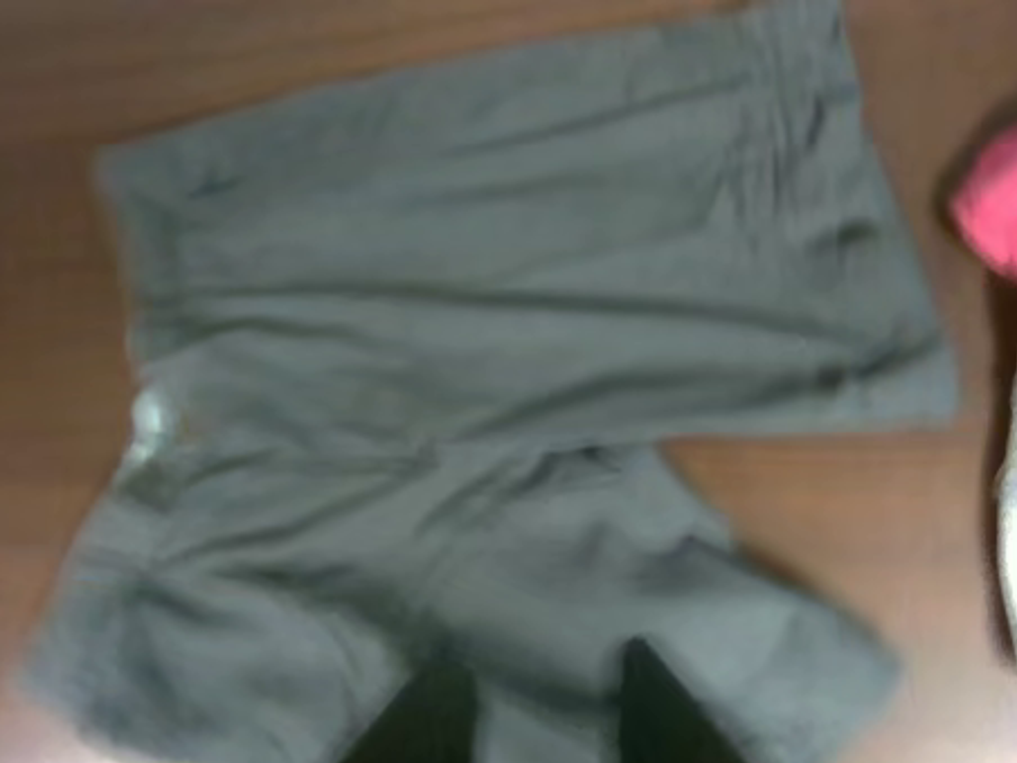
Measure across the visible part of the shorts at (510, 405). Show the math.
True size: about 53.6 cm
Edges: (136, 405), (955, 405)
Size in pixels = 955 - 136 = 819 px
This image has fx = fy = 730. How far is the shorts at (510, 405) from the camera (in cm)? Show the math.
Distance from the camera = focal length * true size / size in pixels = 730 * 53.6 / 819 = 47.8 cm
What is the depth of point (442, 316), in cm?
48.0
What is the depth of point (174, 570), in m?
0.50
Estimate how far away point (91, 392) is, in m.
0.54
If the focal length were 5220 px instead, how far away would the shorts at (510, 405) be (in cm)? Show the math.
Distance from the camera = focal length * true size / size in pixels = 5220 * 53.6 / 819 = 341.6 cm
